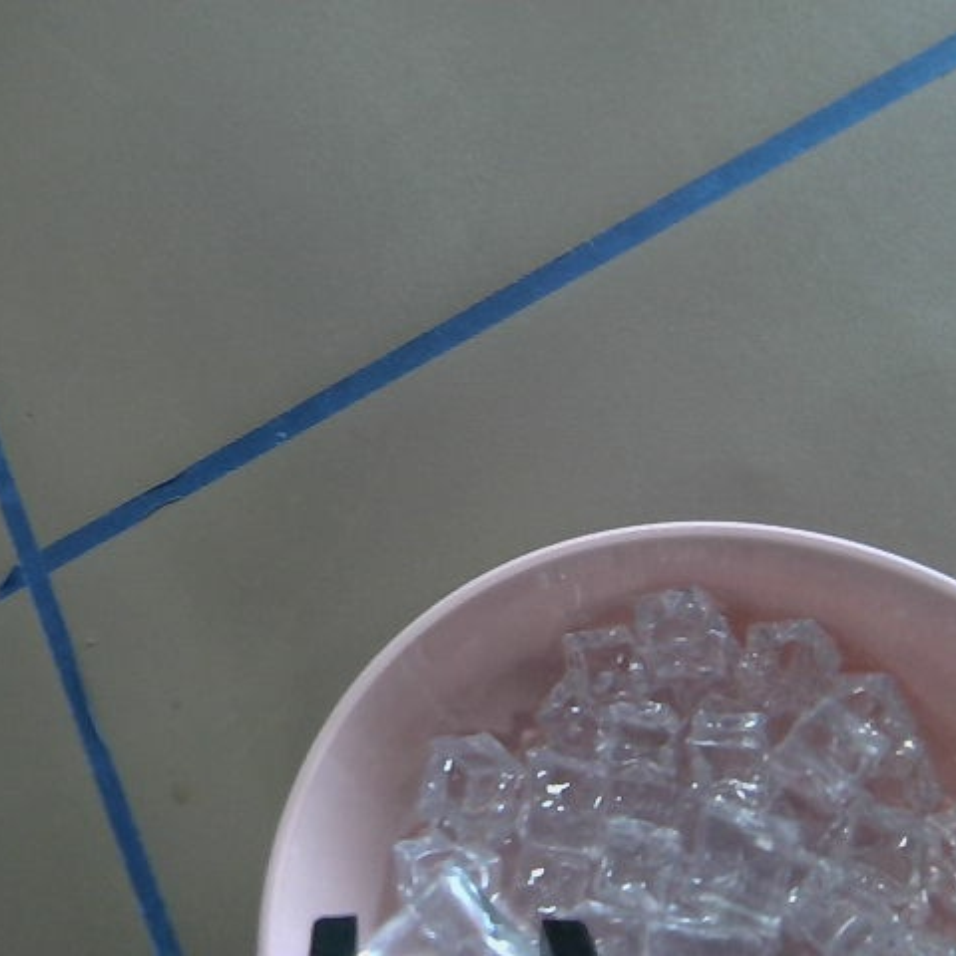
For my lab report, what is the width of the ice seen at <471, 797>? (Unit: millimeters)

27 millimeters.

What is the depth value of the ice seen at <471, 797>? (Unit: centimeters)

26.2 centimeters.

